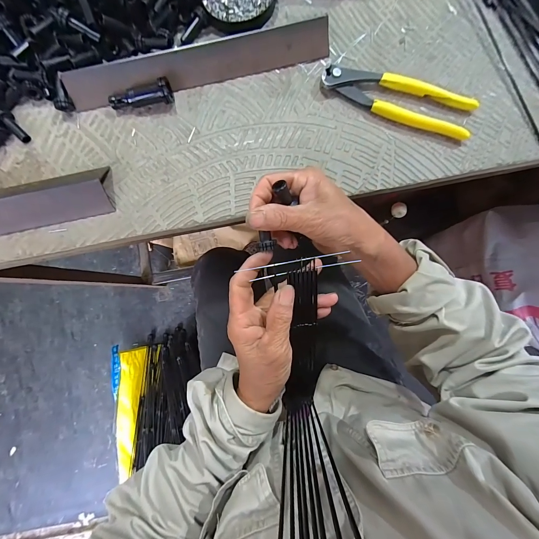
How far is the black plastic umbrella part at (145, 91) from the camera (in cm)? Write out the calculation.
Edges: (112, 108), (170, 86)
True size across the view ≈ 6.6 cm
Apparent size = √((170 − 112)² + (108 − 86)²) = 62 px
Focal length ≈ 280 px
Depth = focal length × true size / apparent size = 280 × 6.6 / 62 = 29.8 cm
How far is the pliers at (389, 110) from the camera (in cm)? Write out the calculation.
Edges: (320, 83), (471, 134)
True size across the view ≈ 17.0 cm
Apparent size = √((471 − 320)² + (134 − 83)²) = 159 px
Depth = focal length × true size / apparent size = 280 × 17.0 / 159 = 29.9 cm
